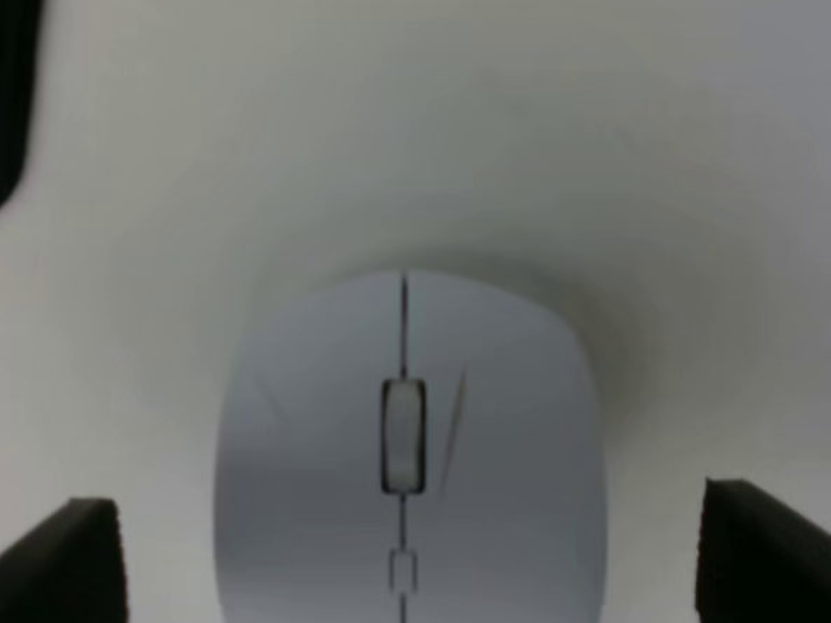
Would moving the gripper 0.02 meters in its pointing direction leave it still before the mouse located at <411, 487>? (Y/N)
N
